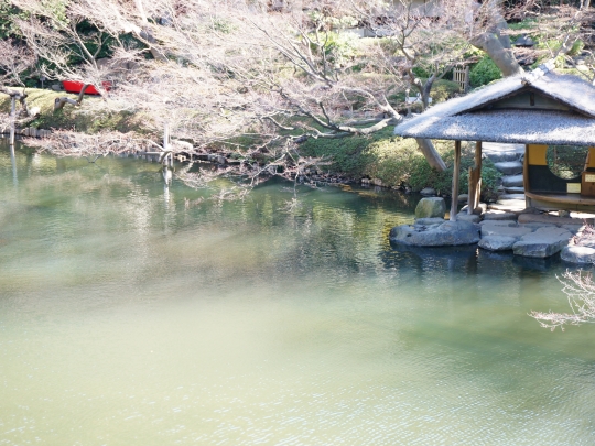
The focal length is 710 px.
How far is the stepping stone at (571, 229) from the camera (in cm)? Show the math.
Edges: (560, 227), (585, 227)
Actual span: about 39.7 cm
Span in the image = 585 - 560 = 25 px
Depth = focal length * actual span / span in the image = 710 * 39.7 / 25 = 1127.5 cm
